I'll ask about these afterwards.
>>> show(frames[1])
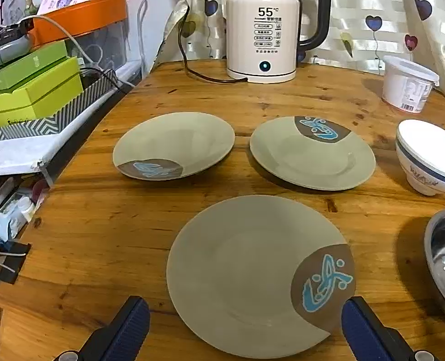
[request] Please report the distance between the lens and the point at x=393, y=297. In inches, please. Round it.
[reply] About 7 inches.
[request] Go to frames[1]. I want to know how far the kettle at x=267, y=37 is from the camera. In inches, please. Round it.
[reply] About 18 inches.
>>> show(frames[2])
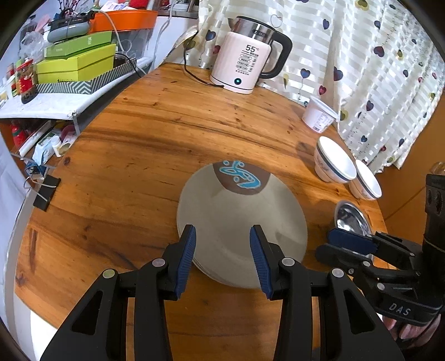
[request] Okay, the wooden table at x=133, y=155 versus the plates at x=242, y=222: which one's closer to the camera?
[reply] The plates.
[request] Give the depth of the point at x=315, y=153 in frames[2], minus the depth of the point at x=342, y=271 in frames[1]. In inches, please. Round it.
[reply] 4 inches.
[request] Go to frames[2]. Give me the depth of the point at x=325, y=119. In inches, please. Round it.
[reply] About 17 inches.
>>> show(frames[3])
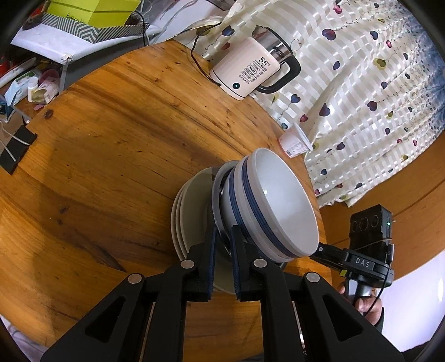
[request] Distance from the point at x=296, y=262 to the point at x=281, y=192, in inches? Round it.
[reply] About 8 inches.
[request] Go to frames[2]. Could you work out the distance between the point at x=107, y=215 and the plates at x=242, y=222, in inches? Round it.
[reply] About 6 inches.
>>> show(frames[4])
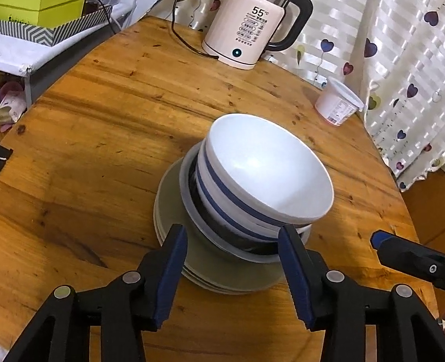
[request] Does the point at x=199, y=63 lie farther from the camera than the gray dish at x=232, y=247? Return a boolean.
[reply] True
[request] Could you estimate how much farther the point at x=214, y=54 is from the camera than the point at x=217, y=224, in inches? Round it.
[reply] About 13 inches.
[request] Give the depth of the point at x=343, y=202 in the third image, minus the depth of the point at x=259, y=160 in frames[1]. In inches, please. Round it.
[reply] 28 inches.
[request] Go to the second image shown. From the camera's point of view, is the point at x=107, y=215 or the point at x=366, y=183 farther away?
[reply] The point at x=366, y=183.
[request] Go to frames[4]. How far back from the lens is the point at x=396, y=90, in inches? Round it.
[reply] About 26 inches.
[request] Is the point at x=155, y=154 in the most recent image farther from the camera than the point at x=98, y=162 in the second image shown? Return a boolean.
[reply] True
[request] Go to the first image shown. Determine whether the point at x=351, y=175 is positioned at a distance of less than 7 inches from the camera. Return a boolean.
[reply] False
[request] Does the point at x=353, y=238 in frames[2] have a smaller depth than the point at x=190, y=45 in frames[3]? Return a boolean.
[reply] True
